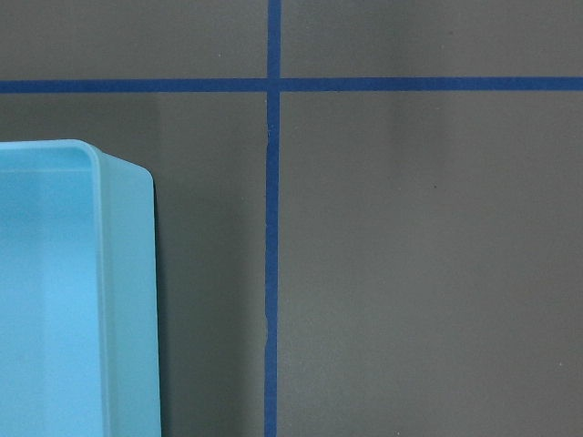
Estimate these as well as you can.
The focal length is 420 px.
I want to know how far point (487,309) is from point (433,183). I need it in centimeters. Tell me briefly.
In the real scene, point (487,309) and point (433,183) are separated by 11.0 centimetres, point to point.
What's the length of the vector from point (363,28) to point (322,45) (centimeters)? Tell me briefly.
In the real scene, point (363,28) and point (322,45) are separated by 3.4 centimetres, point to point.
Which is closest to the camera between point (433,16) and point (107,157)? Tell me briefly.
Between point (433,16) and point (107,157), the one closer to the camera is point (107,157).
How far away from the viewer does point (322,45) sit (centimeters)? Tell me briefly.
Point (322,45) has a depth from the camera of 33.0 centimetres.
